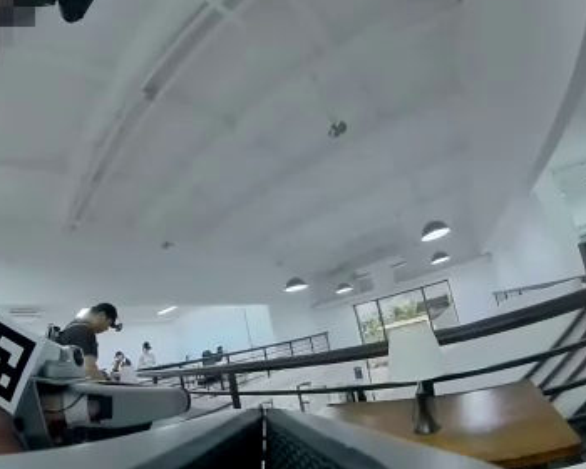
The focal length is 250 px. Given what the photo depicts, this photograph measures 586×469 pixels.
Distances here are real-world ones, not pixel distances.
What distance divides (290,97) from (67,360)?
3.383 meters

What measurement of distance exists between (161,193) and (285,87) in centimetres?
243.4

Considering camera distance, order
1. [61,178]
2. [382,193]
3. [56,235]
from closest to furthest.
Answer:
[61,178] → [56,235] → [382,193]

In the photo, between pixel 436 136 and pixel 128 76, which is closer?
pixel 128 76

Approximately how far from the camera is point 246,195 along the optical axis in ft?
14.713

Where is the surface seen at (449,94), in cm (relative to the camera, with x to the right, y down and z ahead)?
(224.1, -209.5, 330.5)

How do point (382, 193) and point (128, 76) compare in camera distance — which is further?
point (382, 193)

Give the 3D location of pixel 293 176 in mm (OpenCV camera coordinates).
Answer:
(19, -986, 4370)

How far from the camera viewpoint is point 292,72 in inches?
107.30

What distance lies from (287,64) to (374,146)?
2.042 m

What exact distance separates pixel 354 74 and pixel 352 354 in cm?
305.9

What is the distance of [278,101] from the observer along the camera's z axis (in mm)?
3046

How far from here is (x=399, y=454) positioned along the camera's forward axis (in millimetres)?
57

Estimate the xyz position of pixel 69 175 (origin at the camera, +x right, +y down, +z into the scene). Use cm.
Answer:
(-281.3, -91.1, 261.0)

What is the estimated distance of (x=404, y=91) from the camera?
3.213 meters

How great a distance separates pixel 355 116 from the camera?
350.8 centimetres

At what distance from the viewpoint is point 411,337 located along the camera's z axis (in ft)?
2.514

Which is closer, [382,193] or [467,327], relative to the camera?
[467,327]

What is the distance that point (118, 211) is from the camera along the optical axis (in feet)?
12.524

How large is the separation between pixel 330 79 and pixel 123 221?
3.991 meters

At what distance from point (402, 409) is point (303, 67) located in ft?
10.490

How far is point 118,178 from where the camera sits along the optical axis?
322.5 centimetres

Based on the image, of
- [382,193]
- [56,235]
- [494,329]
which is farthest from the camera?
[382,193]
